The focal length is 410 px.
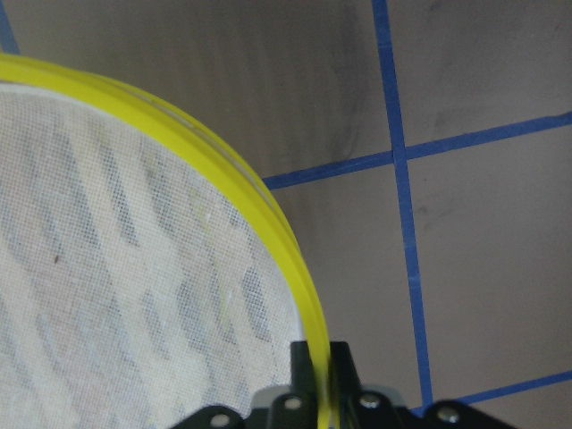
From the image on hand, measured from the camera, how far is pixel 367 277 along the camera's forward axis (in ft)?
1.090

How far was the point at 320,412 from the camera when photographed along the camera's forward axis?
143 millimetres

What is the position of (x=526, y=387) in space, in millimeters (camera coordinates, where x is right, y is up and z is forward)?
(217, -162, 379)

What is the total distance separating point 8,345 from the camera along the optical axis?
16.6cm

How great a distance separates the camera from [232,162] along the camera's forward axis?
0.131m

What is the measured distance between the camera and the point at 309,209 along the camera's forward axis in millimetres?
311

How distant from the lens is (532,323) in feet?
1.178

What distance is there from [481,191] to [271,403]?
263mm

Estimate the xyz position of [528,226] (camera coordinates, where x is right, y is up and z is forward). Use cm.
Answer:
(19.1, -1.2, 33.1)

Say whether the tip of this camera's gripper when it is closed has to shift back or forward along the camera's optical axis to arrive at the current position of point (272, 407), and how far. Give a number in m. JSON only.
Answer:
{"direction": "back", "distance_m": 0.048}

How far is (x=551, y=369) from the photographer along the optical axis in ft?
1.233

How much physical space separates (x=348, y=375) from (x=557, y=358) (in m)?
0.340

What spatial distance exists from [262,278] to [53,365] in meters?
0.097

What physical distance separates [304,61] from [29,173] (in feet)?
0.622

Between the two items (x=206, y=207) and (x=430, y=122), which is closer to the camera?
(x=206, y=207)

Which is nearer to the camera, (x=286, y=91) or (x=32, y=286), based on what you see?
(x=32, y=286)

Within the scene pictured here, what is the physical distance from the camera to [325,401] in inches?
5.66

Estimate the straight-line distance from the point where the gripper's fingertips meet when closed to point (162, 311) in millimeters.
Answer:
66

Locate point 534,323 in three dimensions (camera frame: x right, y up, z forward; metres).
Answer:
(0.212, -0.097, 0.359)

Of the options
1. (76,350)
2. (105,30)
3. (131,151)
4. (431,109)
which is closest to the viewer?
(131,151)

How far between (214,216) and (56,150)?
6.0 cm

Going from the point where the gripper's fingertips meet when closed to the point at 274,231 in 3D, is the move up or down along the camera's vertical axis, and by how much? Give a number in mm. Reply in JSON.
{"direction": "up", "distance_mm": 54}

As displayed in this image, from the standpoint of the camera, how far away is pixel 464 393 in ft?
1.230

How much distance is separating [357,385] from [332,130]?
0.204 m

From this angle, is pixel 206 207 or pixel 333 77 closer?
pixel 206 207

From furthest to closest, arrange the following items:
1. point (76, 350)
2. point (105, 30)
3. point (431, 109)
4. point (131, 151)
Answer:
point (431, 109) > point (105, 30) > point (76, 350) > point (131, 151)

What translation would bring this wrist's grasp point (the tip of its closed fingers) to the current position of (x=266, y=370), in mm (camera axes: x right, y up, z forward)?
(-21, -6, 12)
